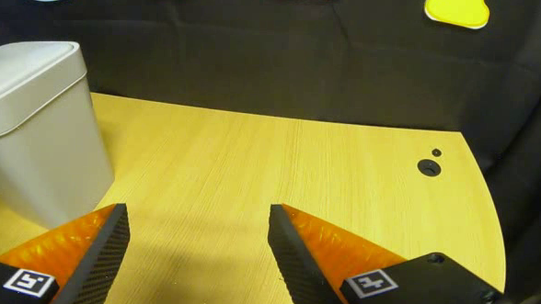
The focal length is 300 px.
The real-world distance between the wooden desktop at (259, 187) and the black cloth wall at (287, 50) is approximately 29 cm.
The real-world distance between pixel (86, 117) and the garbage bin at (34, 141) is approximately 11 cm.
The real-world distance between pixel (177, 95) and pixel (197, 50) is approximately 16 cm.
